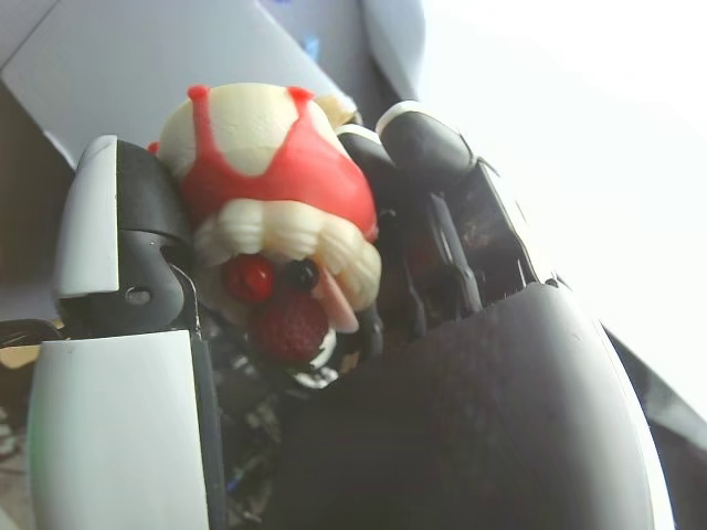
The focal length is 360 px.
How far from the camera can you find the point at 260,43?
0.609ft

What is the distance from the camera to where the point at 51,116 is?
20.2 cm

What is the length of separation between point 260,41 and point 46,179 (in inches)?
9.39

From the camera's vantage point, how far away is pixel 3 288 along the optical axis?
35.5 cm

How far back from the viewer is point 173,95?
0.630 feet

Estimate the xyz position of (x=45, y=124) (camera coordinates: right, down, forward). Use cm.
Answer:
(-19.0, -9.0, 20.2)

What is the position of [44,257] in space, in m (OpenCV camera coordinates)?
(-0.339, -0.025, 0.364)

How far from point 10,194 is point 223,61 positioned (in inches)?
9.12

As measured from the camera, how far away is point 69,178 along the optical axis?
30.6 cm

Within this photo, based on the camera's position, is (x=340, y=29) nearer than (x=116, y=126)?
No

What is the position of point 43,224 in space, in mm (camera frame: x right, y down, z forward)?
(-306, -53, 327)

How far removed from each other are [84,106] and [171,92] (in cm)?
5.4

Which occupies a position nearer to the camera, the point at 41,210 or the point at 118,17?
the point at 118,17

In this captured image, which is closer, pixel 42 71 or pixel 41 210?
pixel 42 71

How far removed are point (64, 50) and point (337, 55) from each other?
30.8cm

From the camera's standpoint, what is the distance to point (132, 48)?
0.194 meters

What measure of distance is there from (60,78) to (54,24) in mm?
31

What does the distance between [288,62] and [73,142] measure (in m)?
0.131

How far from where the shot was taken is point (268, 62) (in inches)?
7.29

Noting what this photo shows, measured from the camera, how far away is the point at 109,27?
195 mm

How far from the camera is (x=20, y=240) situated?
1.054ft
